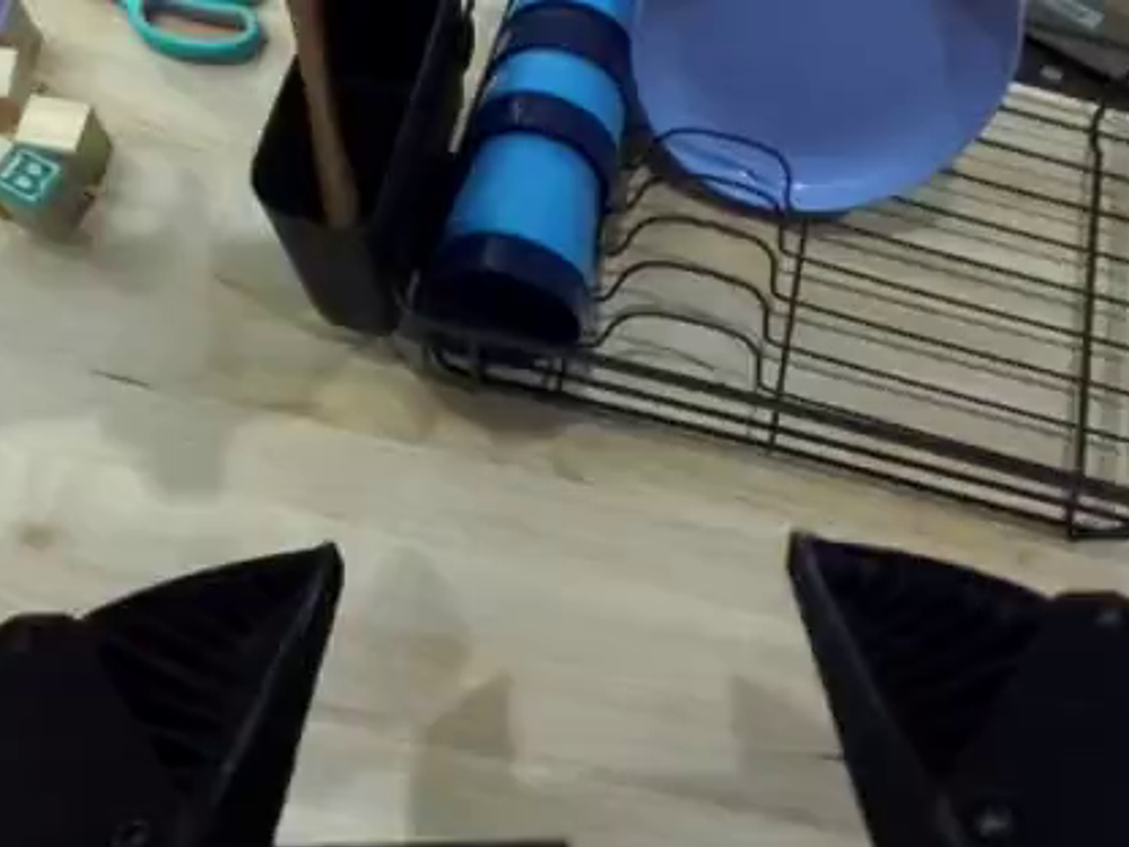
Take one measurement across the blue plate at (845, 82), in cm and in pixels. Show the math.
Physical size ≈ 16.9 cm
Opposite edges: (641, 105), (1000, 105)
Apparent size = 1000 − 641 = 359 px
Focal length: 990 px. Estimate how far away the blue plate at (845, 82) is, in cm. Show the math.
Distance from the camera = focal length × physical size / apparent size = 990 × 16.9 / 359 = 46.6 cm
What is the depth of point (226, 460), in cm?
48.0
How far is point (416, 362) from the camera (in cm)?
50.5
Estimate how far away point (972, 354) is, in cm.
53.5
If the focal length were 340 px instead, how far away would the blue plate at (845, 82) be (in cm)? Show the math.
Distance from the camera = focal length × physical size / apparent size = 340 × 16.9 / 359 = 16.0 cm
